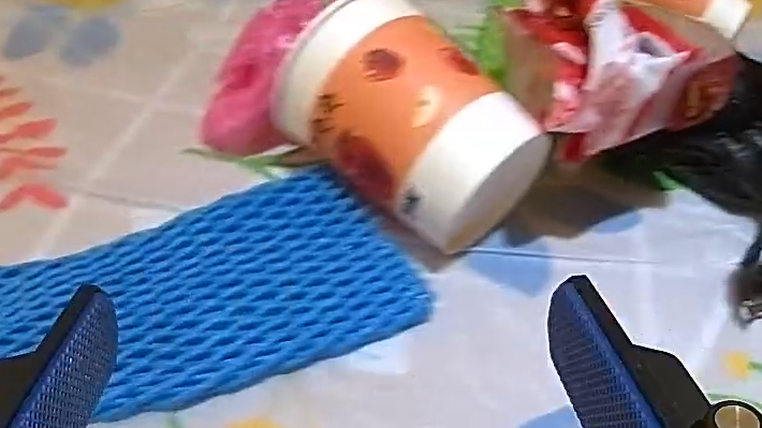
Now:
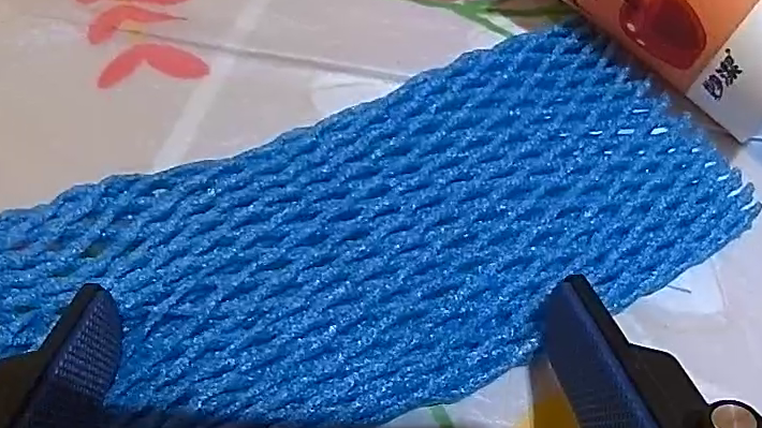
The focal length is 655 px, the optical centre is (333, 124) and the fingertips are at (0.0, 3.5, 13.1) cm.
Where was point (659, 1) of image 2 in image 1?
[362, 152]
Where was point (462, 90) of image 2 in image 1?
[215, 219]
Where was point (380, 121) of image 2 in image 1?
[155, 239]
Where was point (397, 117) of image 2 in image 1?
[167, 236]
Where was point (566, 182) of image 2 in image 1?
[274, 280]
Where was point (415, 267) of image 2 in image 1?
[156, 335]
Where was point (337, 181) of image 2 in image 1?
[118, 275]
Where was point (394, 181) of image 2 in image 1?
[153, 276]
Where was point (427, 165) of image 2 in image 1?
[177, 266]
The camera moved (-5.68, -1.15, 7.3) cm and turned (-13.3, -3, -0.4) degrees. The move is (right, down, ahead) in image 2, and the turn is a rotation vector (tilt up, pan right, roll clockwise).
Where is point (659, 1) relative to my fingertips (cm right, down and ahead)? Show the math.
Match in image 1: (362, 152)
Lens distortion: too large to triangulate
Depth by eye ≈ 14.0 cm
Right of the camera ≈ 7.8 cm
Down from the camera ≈ -2.9 cm
From the fingertips = (right, down, depth) − fingertips = (7.8, -2.9, 14.0) − (0.0, 3.5, 13.1) = (7.8, -6.4, 0.9) cm
If I closed now, would that point be between the fingertips? no
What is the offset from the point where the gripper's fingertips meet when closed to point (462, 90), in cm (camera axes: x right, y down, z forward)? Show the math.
Match in image 1: (215, 219)
Lens distortion: small
Without the rotation = (215, 219) rotated by (13.3, 3, 0.4) degrees = (251, 65)
Shift in x = 251 − 462 = -211 px
Pixels from centre = 251 − 333 = -82 px
Depth = (focal length × move right − pixels from centre × move ahead) ÷ shift = (655 × (-5.68) − (-82) × 7.3) ÷ (-211) = (-3720.4 − (-598.6)) ÷ (-211) = -3121.8 ÷ (-211) = 14.8 cm
Right of the camera = (x − centre x) × depth ÷ focal length = (462 − 333) × 14.8 ÷ 655 = 2.9 cm
Down from the camera = (y − centre y) × depth ÷ focal length = (90 − 124) × 14.8 ÷ 655 = -0.8 cm
From the fingertips = (right, down, depth) − fingertips = (2.9, -0.8, 14.8) − (0.0, 3.5, 13.1) = (2.9, -4.3, 1.7) cm
If I closed now, would that point be between the fingertips? no
